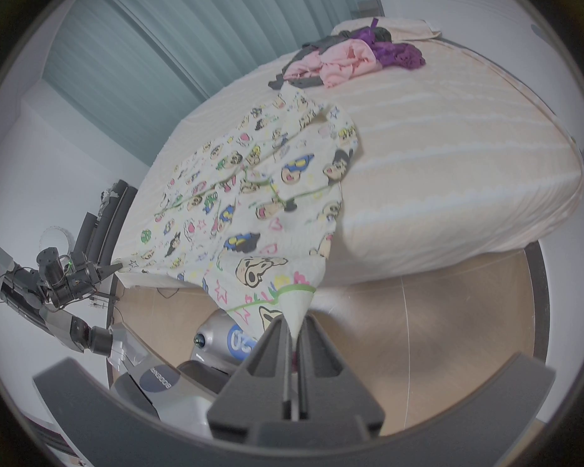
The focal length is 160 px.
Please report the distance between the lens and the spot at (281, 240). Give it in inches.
7.3 inches
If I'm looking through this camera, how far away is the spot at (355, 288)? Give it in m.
0.538 meters
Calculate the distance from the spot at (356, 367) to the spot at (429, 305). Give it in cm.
31.3 centimeters
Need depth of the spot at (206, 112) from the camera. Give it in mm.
771 millimeters
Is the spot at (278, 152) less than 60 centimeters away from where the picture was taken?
Yes
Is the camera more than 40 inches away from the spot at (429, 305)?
No
